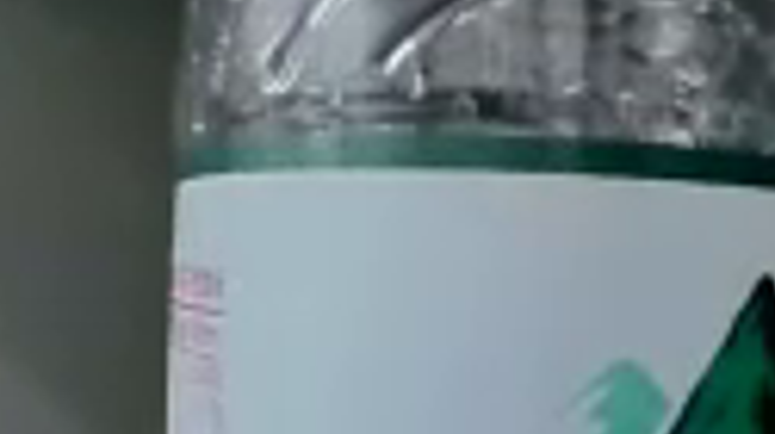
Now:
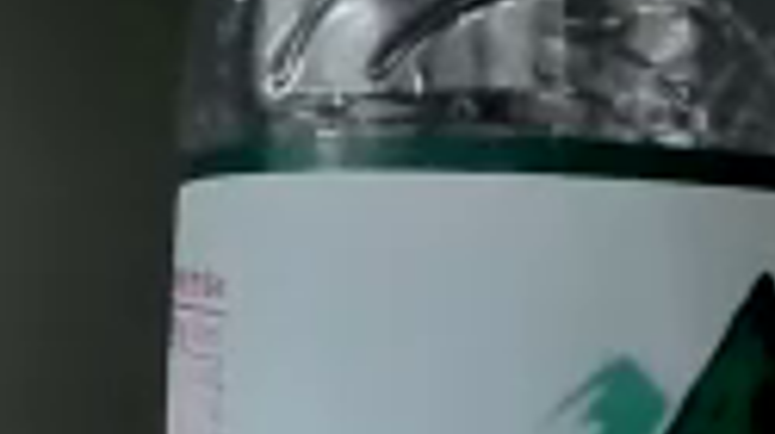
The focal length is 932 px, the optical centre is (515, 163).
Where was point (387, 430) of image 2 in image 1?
moved
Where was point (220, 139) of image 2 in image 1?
on the gripper
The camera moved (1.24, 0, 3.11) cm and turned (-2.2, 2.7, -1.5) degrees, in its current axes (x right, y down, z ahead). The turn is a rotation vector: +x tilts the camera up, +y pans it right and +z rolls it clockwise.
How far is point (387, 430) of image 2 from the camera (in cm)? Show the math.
In image 1: it moved, so can't triangulate
Depth by eye ~ 5.7 cm
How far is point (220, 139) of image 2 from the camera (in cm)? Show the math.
In image 1: it moves with the camera, so can't triangulate
Depth by eye ~ 6.7 cm
